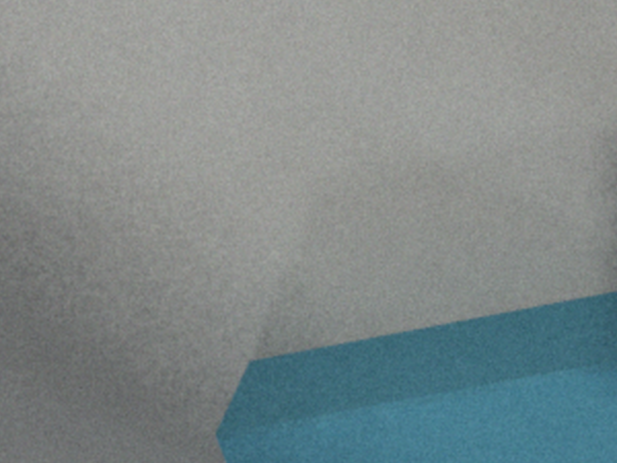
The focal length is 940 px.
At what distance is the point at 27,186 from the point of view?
192 millimetres

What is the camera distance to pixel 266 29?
173mm

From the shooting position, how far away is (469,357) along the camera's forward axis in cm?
17.0

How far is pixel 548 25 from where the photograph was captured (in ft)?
0.54

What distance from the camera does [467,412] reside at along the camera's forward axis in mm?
160

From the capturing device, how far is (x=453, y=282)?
0.18m

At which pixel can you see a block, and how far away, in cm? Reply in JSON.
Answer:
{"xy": [478, 433], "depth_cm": 16.1}
